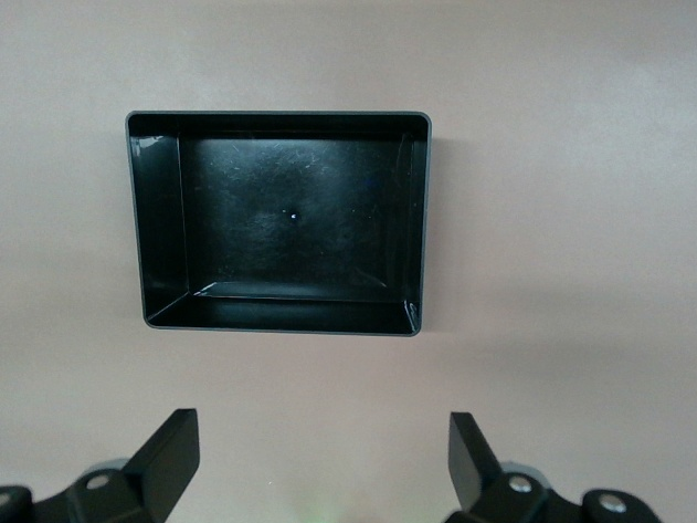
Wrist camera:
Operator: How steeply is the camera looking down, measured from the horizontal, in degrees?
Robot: 78
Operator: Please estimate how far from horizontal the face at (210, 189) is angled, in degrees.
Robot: 1
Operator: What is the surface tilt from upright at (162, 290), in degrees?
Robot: 5
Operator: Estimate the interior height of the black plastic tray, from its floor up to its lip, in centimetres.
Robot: 9.1
